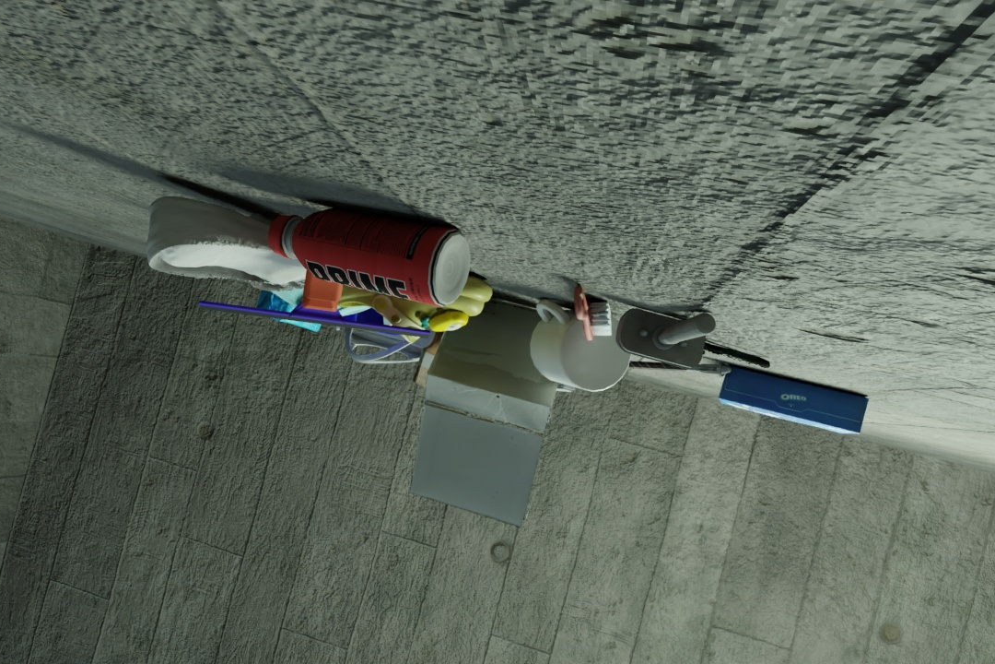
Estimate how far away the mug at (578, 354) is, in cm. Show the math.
Endpoints: (530, 354), (630, 355)
True span ≈ 12.0 cm
Span in the image = √((630 − 530)² + (355 − 354)²) = 100 px
Focal length ≈ 850 px
Depth = focal length × true span ÷ span in the image = 850 × 12.0 ÷ 100 = 102.0 cm
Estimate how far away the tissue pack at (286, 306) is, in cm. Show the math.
Endpoints: (256, 305), (320, 324)
True span ≈ 9.9 cm
Span in the image = √((320 − 256)² + (324 − 305)²) = 67 px
Depth = focal length × true span ÷ span in the image = 850 × 9.9 ÷ 67 = 125.6 cm
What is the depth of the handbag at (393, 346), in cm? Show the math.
Endpoints: (342, 330), (434, 336)
True span ≈ 16.1 cm
Span in the image = √((434 − 342)² + (336 − 330)²) = 92 px
Depth = focal length × true span ÷ span in the image = 850 × 16.1 ÷ 92 = 148.8 cm
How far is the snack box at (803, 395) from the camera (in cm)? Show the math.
Endpoints: (722, 383), (863, 417)
True span ≈ 22.7 cm
Span in the image = √((863 − 722)² + (417 − 383)²) = 145 px
Depth = focal length × true span ÷ span in the image = 850 × 22.7 ÷ 145 = 133.1 cm
